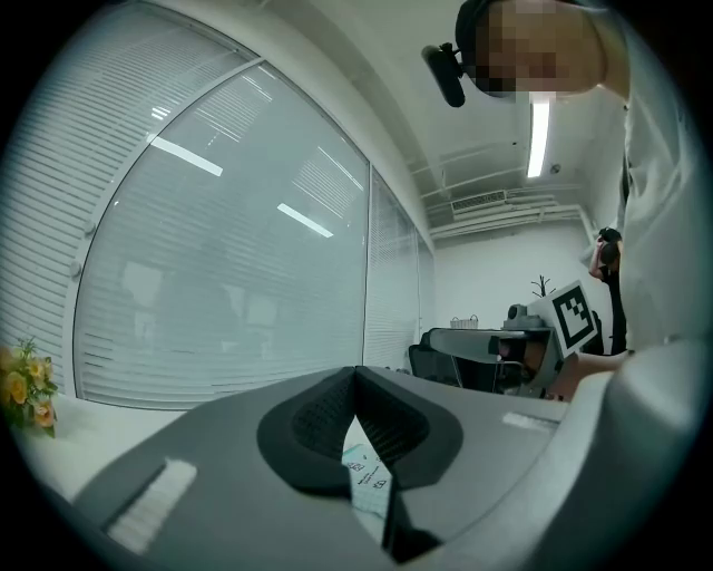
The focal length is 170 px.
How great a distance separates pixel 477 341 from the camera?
140 mm

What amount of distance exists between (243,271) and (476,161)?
316.5cm

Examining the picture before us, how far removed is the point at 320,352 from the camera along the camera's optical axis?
659 mm

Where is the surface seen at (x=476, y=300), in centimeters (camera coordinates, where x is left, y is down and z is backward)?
(-201.3, 27.3, -245.9)

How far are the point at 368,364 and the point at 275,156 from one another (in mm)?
1102

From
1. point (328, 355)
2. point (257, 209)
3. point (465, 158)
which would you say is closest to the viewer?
point (257, 209)

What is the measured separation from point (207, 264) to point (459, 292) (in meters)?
3.16

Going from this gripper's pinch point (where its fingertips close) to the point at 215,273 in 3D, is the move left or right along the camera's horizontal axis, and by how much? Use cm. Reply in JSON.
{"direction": "left", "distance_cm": 39.5}

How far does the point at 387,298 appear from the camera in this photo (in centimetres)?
117.5

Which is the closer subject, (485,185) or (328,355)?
(328,355)

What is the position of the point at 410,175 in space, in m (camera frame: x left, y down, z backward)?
(-0.859, -1.720, -2.314)

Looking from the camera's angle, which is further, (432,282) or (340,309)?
(432,282)

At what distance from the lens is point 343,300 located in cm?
80.7

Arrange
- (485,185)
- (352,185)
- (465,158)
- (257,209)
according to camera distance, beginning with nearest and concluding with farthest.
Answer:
(257,209), (352,185), (465,158), (485,185)

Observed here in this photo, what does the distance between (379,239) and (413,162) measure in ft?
6.64

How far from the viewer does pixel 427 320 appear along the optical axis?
6.793 ft

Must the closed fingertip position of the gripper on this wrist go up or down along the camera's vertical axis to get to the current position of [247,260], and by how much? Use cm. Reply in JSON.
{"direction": "up", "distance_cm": 12.7}

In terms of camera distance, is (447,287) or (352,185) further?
(447,287)

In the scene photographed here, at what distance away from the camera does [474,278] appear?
101.30 inches

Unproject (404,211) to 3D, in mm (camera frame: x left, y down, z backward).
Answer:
(-555, -832, -1781)

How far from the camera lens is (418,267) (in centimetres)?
194.6

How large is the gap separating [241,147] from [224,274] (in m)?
0.46

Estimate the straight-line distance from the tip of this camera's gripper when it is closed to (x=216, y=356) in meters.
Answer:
0.48

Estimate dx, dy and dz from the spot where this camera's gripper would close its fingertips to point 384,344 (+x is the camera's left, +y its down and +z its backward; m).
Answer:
(-0.184, 0.346, -0.965)

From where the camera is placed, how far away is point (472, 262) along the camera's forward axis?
2655 millimetres

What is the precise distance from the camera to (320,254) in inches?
28.10

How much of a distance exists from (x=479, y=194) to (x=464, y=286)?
1.53 meters
